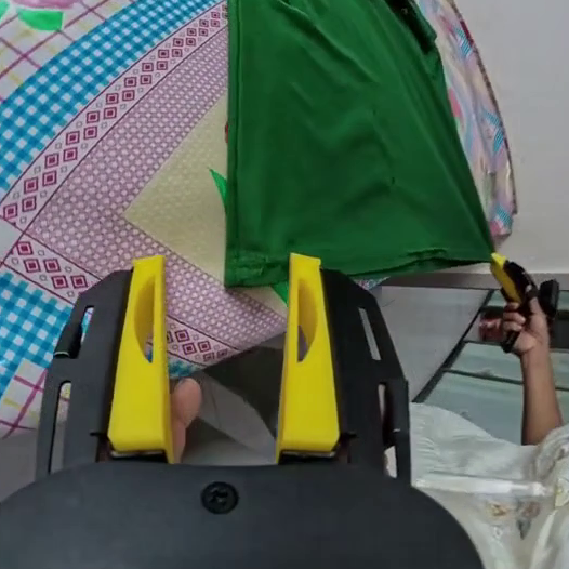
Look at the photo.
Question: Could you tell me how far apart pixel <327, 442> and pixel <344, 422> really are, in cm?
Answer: Around 0.7 cm.

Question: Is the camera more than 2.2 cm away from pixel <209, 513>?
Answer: Yes

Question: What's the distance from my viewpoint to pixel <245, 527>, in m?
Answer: Looks like 0.044 m.

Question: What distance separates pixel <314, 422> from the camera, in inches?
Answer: Roughly 2.8 in from the viewpoint.

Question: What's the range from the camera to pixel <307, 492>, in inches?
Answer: About 2.0 in from the camera.

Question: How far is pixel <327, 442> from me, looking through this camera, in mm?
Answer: Roughly 67 mm.

